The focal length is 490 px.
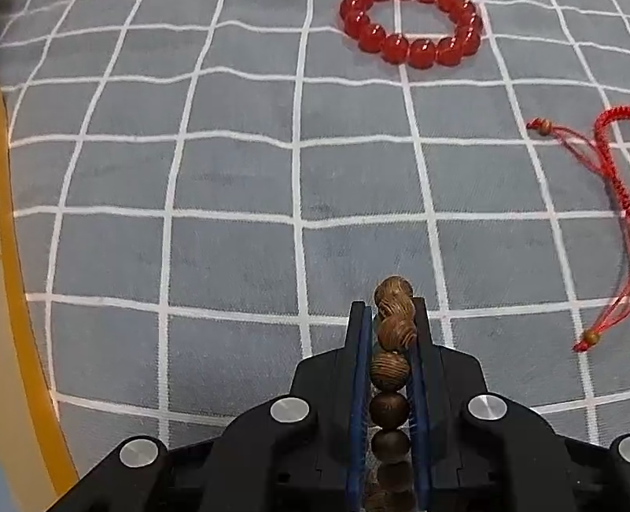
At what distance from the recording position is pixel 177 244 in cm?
17.3

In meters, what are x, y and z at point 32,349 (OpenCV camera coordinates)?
(-0.108, 0.038, 0.160)

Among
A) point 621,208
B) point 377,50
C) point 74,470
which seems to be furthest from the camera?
point 377,50

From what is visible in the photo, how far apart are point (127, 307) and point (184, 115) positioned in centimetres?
8.7

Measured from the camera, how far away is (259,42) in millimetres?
220

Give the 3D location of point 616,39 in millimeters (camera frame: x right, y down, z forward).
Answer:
(174, -125, 222)

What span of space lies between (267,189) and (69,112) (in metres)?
0.109

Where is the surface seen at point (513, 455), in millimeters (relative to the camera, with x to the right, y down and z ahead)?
(28, 30, 62)

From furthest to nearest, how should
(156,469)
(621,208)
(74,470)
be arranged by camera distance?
(621,208), (74,470), (156,469)

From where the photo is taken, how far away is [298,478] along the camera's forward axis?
6.7cm

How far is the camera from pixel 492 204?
0.177 metres

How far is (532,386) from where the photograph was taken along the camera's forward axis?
151 mm

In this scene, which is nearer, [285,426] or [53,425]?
[285,426]

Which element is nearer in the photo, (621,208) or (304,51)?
(621,208)

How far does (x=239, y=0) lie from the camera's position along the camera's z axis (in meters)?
0.235

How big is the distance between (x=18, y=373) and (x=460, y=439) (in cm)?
14.3

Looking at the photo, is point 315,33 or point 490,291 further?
point 315,33

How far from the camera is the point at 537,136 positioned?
0.190 metres

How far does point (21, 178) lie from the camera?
18.9 cm

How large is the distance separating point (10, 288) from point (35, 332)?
1.9cm

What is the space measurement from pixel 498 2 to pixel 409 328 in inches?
8.82

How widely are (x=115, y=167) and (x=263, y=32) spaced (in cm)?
10.0

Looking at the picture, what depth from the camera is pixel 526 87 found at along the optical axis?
0.203m
